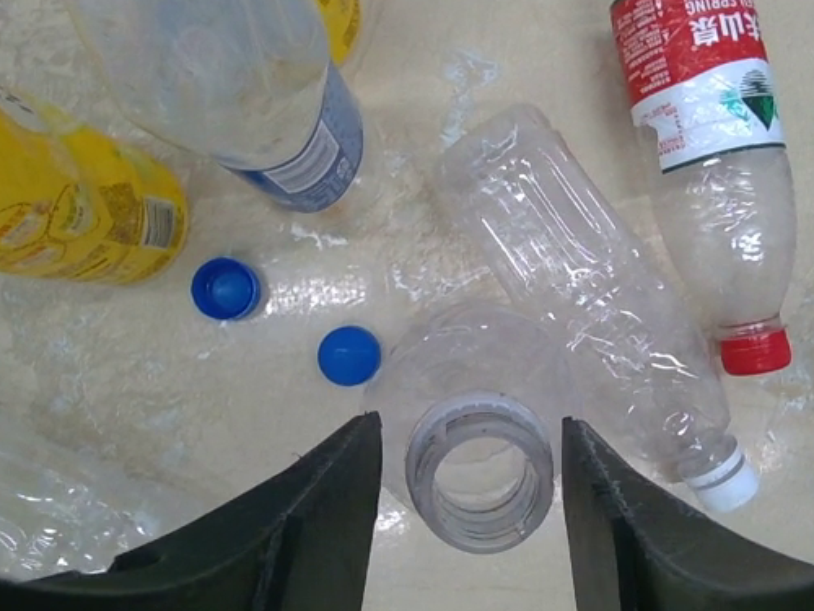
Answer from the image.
Query: Which of these two is further from the camera: the white cap seen at (730, 484), the blue-and-white label? Tell me briefly.
Result: The white cap.
Query: Check the length of the red cap seen at (756, 354). Tell me briefly.
Result: That's around 3.2 cm.
Query: Is the width of the red cap seen at (756, 354) above 0.9 cm? Reply YES or NO.
Result: YES
Query: Range to the red cap seen at (756, 354)? Tell me briefly.
Result: Its depth is about 29.6 cm.
